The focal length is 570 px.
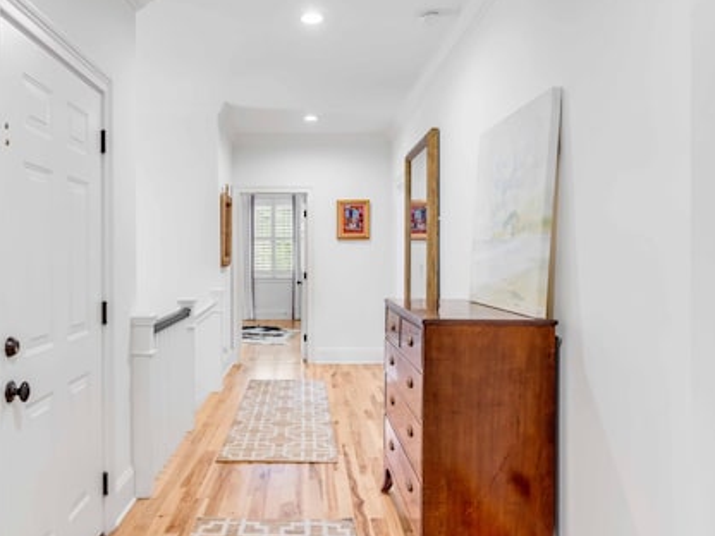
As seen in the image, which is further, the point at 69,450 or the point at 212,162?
the point at 212,162

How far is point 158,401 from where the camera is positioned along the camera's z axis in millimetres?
2788

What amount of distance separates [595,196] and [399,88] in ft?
9.48

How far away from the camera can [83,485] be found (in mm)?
2069

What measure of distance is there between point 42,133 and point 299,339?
5.98 m

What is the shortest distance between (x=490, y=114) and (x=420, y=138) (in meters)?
1.68

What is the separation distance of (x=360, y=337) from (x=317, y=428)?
226cm

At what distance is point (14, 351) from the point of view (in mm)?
1550

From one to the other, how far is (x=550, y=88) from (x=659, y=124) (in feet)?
2.00

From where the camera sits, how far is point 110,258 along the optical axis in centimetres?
226

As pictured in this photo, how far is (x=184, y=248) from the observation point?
183 inches

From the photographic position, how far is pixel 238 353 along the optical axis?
19.2 ft

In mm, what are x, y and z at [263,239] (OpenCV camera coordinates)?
(-1575, -477, 9306)

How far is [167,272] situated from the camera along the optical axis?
467 cm

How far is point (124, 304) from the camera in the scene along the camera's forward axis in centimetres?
243

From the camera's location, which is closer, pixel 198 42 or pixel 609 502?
pixel 609 502

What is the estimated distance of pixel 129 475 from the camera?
2548 mm

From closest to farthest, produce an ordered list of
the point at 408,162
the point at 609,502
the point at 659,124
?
the point at 659,124
the point at 609,502
the point at 408,162

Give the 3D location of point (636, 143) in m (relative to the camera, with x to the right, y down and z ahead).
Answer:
(0.72, -0.33, 1.54)

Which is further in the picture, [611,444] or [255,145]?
[255,145]

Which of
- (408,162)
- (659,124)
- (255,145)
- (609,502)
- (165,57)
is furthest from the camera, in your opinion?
(255,145)

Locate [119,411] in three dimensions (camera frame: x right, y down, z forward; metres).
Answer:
(-1.04, 0.62, 2.40)

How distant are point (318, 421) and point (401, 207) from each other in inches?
85.3
